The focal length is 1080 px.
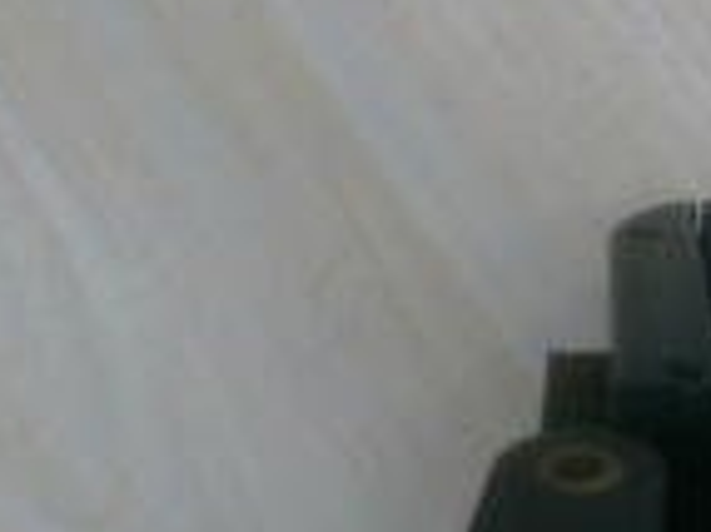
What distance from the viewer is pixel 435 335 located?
0.119 m

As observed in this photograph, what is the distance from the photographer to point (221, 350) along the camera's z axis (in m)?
0.128

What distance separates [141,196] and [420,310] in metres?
0.036

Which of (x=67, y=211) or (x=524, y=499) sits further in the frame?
(x=67, y=211)

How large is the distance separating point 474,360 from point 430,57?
0.034 meters

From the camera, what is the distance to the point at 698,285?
0.081 meters

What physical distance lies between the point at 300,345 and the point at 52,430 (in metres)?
0.031

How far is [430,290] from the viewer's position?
0.120 meters

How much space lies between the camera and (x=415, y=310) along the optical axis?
120mm

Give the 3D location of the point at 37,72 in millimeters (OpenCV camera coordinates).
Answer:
(-36, -23, 137)

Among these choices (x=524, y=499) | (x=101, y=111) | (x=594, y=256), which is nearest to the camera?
(x=524, y=499)

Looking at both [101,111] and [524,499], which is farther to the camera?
[101,111]

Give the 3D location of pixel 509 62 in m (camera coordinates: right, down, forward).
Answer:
(0.017, -0.022, 0.118)

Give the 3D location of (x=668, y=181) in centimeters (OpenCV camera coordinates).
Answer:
(3.3, -0.9, 11.1)

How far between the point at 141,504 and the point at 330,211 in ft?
0.128

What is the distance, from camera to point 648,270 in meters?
0.084

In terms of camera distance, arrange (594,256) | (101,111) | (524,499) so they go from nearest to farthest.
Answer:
(524,499), (594,256), (101,111)

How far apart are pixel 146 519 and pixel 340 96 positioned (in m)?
0.052

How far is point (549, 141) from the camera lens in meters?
0.116

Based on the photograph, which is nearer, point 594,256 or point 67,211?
point 594,256

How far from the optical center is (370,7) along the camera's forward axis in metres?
0.123

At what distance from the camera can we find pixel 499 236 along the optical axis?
0.117 metres

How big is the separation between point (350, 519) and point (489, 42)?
0.178 ft
